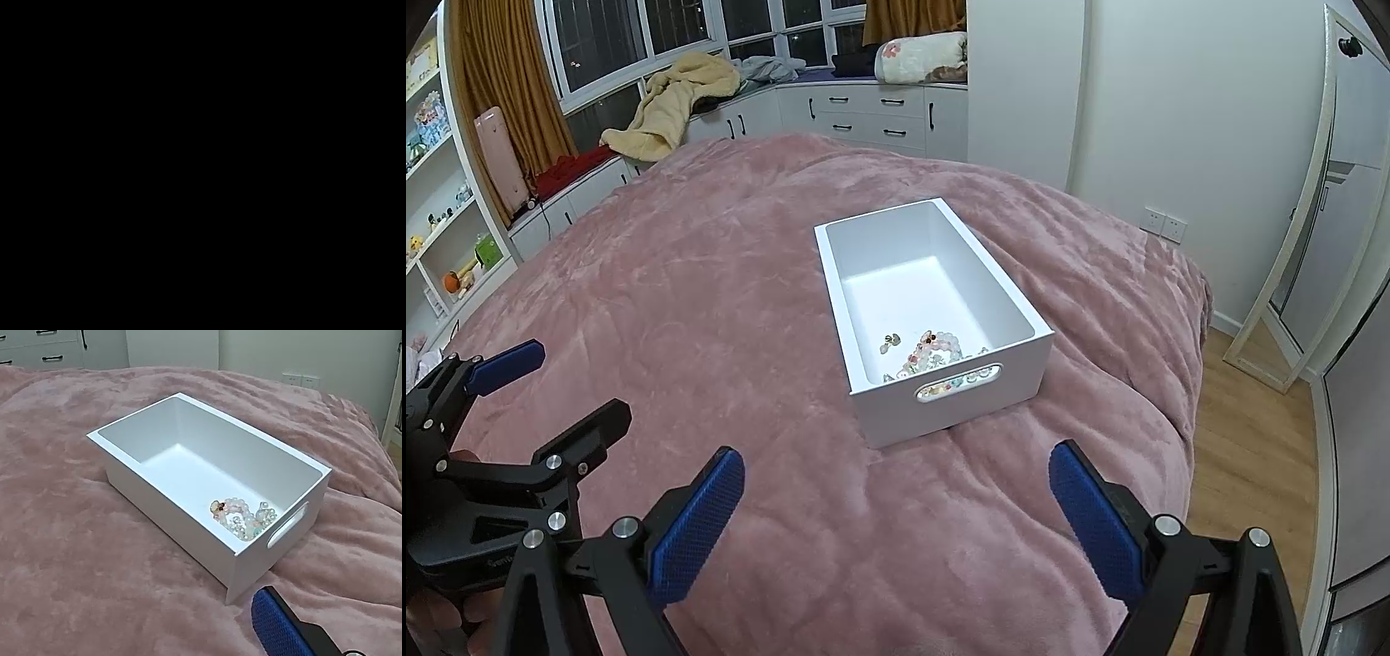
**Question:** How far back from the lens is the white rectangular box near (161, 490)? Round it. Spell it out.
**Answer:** Thirty-seven centimetres

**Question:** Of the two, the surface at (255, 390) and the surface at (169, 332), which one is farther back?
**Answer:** The surface at (169, 332)

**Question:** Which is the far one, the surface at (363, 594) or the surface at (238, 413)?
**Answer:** The surface at (238, 413)

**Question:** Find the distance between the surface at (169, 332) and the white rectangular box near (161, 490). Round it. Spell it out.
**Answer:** One hundred seven centimetres

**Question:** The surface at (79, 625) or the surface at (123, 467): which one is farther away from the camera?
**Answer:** The surface at (123, 467)

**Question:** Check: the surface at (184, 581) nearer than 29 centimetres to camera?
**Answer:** Nope

